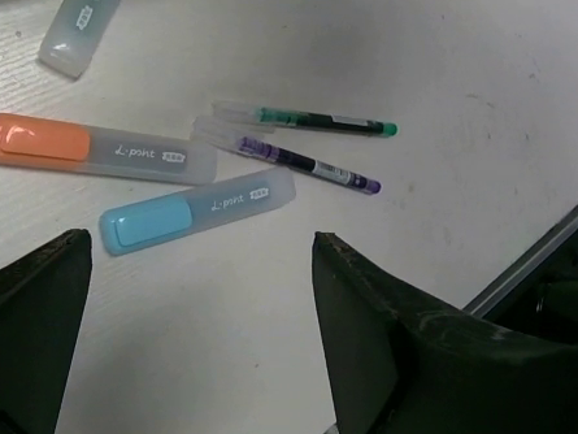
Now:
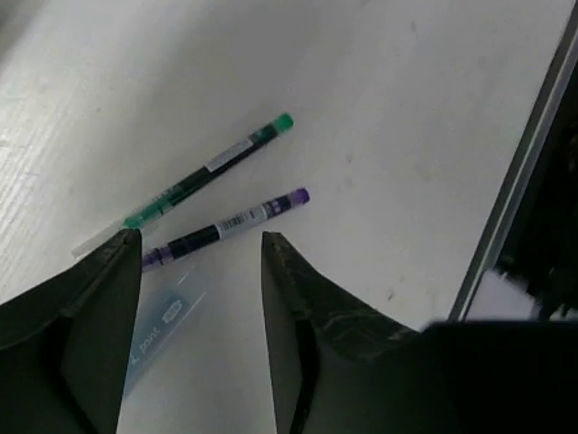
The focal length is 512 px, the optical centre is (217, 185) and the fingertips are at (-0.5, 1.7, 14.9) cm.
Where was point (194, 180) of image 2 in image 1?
[319, 122]
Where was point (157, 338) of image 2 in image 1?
[241, 204]
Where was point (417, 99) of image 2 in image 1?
[469, 184]
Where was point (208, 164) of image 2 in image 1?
[334, 116]
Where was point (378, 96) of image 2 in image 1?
[448, 162]
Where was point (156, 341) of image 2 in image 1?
[239, 205]
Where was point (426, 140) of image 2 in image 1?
[461, 216]
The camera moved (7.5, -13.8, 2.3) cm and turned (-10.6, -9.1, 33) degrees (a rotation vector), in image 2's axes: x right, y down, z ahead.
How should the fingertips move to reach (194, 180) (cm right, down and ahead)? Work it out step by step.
In image 1: (319, 122)
Lens distortion: small
With the camera's turn undone = (319, 122) rotated by (10.6, 9.1, -33) degrees = (325, -52)
Shift in y = -52 − 180 = -232 px
Pixels from centre = -52 − 185 = -237 px
Depth = (focal length × move down − pixels from centre × move ahead) / shift = (512 × (-13.8) − (-237) × 2.3) / (-232) = (-7065.6 − (-545.1)) / (-232) = -6520.5 / (-232) = 28.1 cm
Right of the camera = (x − centre x) × depth / focal length = (194 − 217) × 28.1 / 512 = -1.3 cm
Down from the camera = (y − centre y) × depth / focal length = (180 − 185) × 28.1 / 512 = -0.3 cm
From the fingertips = (right, down, depth) − fingertips = (-1.3, -0.3, 28.1) − (-0.5, 1.7, 14.9) = (-0.8, -2.0, 13.2) cm
If I closed now, would that point be between the fingertips? no
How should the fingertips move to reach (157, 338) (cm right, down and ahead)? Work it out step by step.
In image 1: (241, 204)
Lens distortion: small
With the camera's turn undone = (241, 204) rotated by (10.6, 9.1, -33) degrees = (300, 73)
Shift in y = 73 − 338 = -265 px
Pixels from centre = 73 − 185 = -112 px
Depth = (focal length × move down − pixels from centre × move ahead) / shift = (512 × (-13.8) − (-112) × 2.3) / (-265) = (-7065.6 − (-257.6)) / (-265) = -6808 / (-265) = 25.7 cm
Right of the camera = (x − centre x) × depth / focal length = (157 − 217) × 25.7 / 512 = -3.0 cm
Down from the camera = (y − centre y) × depth / focal length = (338 − 185) × 25.7 / 512 = 7.7 cm
From the fingertips = (right, down, depth) − fingertips = (-3.0, 7.7, 25.7) − (-0.5, 1.7, 14.9) = (-2.5, 6.0, 10.8) cm
If I closed now, would that point be between the fingertips? no
